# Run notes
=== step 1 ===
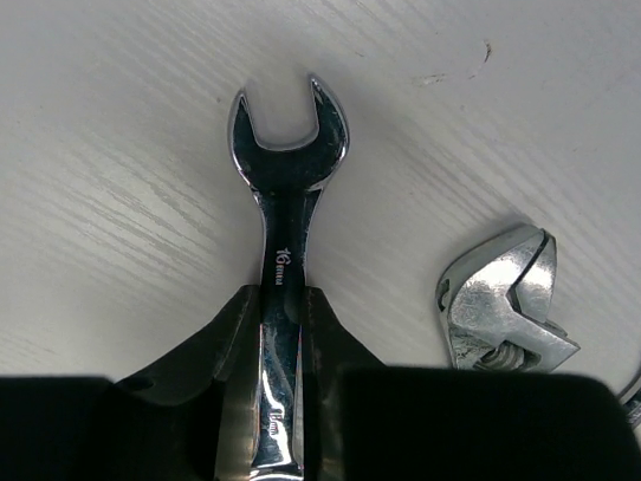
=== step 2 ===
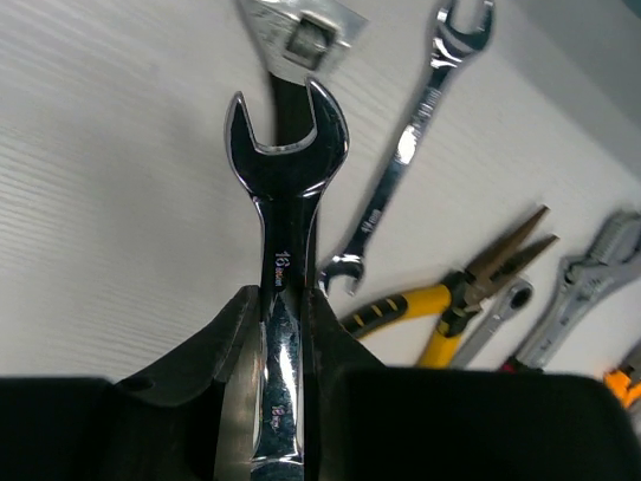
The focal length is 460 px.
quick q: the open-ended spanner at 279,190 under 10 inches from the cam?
Yep.
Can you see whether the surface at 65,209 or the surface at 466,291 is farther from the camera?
The surface at 466,291.
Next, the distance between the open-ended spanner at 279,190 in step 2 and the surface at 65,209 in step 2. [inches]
3.7 inches.
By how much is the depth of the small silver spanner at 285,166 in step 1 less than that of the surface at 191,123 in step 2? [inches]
1.8 inches.
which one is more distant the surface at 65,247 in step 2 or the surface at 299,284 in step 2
The surface at 65,247 in step 2.
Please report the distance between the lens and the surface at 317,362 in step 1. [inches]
3.3 inches.
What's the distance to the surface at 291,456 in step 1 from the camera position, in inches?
6.7 inches.
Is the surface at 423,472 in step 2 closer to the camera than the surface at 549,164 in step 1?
Yep.
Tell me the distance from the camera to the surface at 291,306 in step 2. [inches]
5.4 inches.
